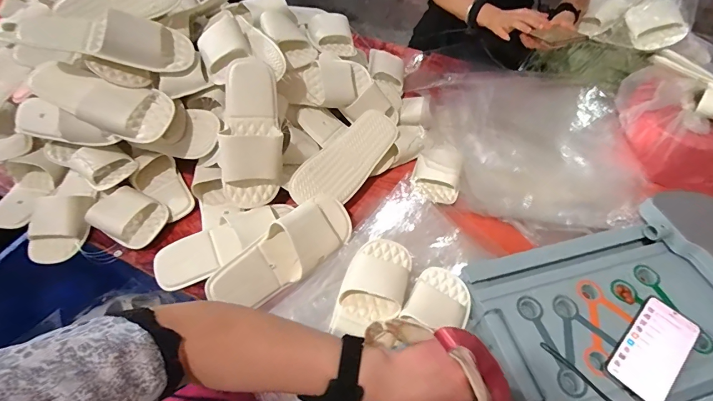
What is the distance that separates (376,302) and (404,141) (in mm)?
400

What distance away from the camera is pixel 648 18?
992mm

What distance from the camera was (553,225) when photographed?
736mm

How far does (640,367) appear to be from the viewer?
535 millimetres

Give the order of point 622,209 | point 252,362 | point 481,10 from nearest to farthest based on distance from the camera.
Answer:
point 252,362
point 622,209
point 481,10

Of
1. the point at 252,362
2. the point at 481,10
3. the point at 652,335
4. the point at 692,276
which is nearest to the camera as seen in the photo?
the point at 252,362

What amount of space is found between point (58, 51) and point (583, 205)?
1.053 m

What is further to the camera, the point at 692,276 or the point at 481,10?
the point at 481,10

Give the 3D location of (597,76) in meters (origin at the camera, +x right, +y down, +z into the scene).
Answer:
(0.679, -0.349, 1.058)

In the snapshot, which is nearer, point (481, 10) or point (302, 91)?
point (302, 91)

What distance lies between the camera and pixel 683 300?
0.624 metres

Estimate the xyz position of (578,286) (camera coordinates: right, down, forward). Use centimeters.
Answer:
(37.2, 14.4, 62.8)

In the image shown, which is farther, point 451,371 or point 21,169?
point 21,169

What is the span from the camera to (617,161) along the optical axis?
82.1 centimetres

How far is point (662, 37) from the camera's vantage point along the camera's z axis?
96.7cm

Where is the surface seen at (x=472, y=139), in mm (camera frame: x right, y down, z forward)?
(249, -131, 801)

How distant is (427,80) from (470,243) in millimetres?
560

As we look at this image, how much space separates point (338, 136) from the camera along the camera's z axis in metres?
0.819

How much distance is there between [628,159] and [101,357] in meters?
0.992

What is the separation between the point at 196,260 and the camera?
69.3cm

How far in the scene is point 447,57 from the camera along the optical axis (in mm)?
1181

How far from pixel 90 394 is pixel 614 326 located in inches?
26.20

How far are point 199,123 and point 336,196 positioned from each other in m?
0.314
